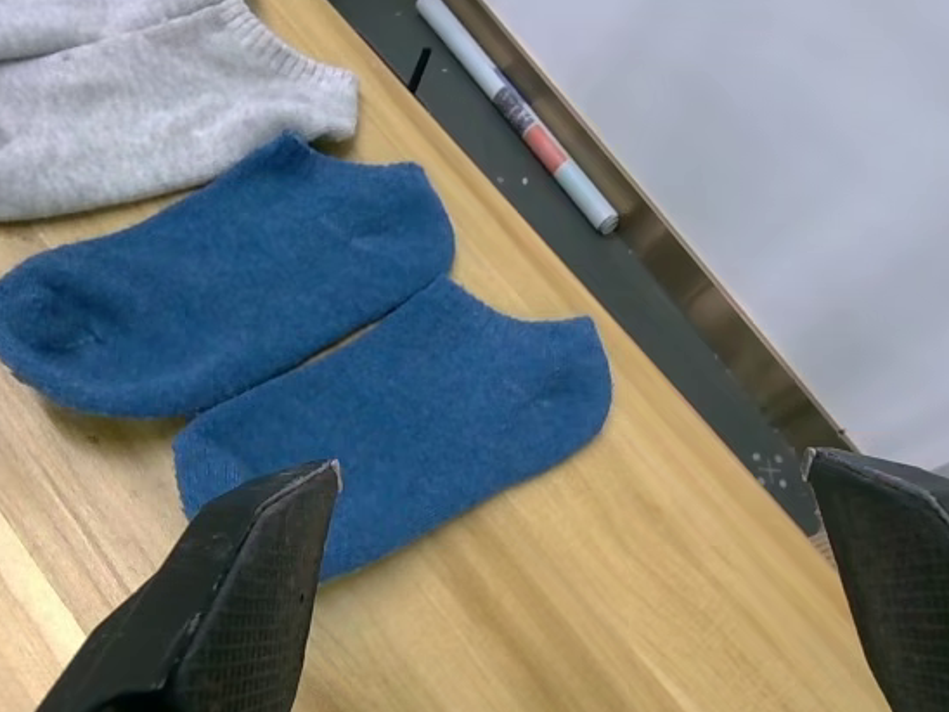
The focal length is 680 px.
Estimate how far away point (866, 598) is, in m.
0.09
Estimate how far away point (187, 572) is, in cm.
6.6
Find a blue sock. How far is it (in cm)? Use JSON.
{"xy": [165, 316], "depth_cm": 22.9}
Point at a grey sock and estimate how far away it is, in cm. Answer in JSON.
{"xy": [139, 113], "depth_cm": 26.8}
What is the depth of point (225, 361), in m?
0.23
